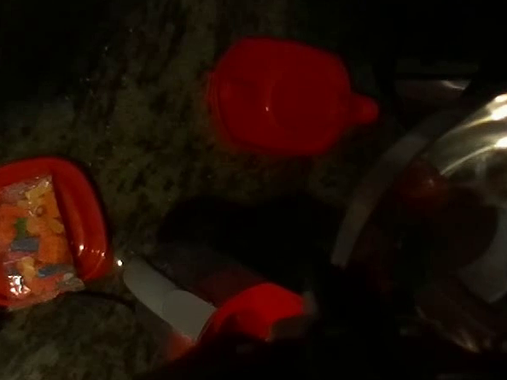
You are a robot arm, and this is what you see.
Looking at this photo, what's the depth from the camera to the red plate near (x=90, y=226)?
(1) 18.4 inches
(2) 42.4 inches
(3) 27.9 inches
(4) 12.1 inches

3

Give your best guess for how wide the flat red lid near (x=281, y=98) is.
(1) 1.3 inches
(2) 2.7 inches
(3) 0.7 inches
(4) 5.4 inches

4

